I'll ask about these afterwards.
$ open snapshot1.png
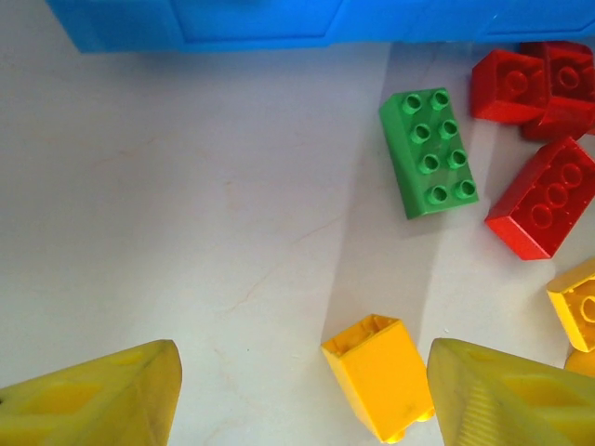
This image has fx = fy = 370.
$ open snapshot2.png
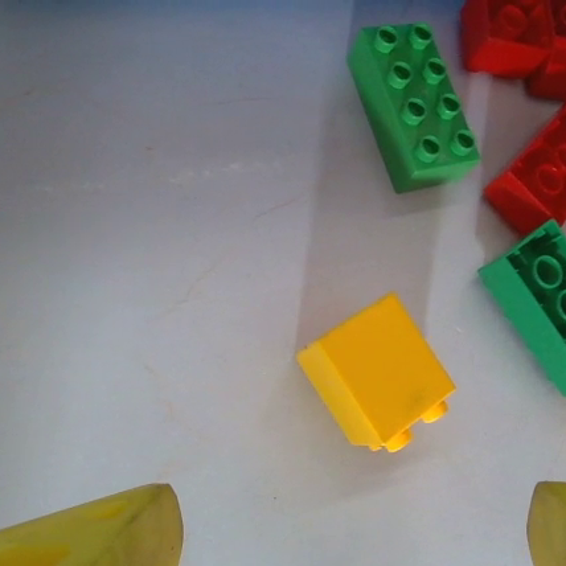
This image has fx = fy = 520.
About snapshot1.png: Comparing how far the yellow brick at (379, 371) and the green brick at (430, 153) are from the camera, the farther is the green brick.
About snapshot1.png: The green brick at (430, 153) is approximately 3.6 cm in width.
